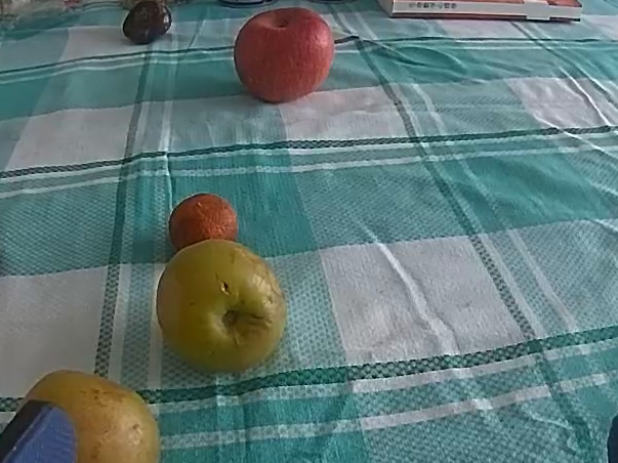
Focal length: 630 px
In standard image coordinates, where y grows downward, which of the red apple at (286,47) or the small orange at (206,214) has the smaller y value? the red apple
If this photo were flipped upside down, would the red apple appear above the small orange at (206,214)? no
